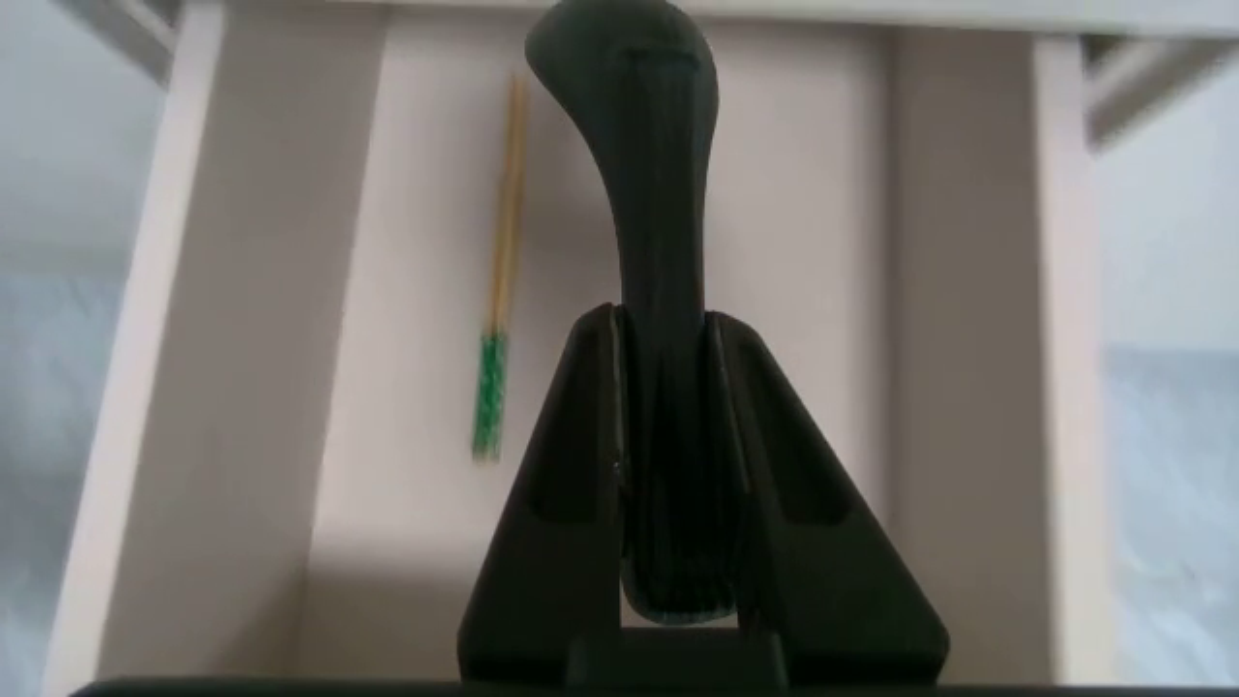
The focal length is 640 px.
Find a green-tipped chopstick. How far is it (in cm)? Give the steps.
Pixel: (492, 370)
Edges: (485, 460), (519, 76)
Apparent size = sqrt((519 - 485)^2 + (460 - 76)^2) = 386 px
Actual size ≈ 23.9 cm
Distance = focal length * actual size / apparent size = 640 * 23.9 / 386 = 39.6 cm
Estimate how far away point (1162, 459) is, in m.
0.679
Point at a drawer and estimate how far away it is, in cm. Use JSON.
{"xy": [291, 514], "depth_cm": 32.9}
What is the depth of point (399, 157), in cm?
38.9
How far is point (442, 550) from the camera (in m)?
0.356
